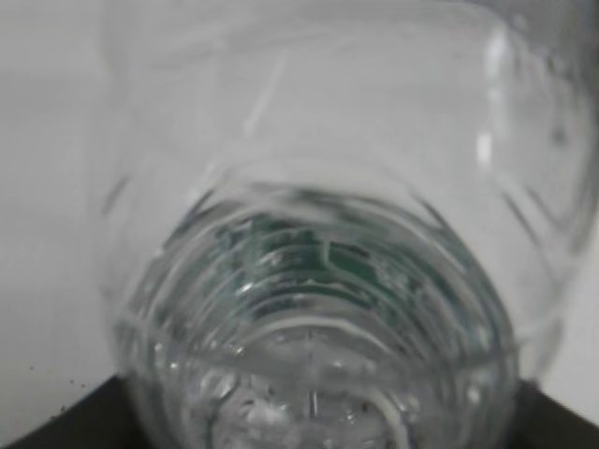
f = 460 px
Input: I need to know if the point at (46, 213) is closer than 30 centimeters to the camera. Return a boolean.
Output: True
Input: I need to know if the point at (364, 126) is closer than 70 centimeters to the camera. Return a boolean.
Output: True
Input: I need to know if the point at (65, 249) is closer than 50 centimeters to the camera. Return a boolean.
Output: True
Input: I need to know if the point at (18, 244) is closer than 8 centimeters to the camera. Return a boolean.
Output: False
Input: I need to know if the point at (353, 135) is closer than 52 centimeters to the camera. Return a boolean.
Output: True
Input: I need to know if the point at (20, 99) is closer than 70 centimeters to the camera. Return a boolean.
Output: True
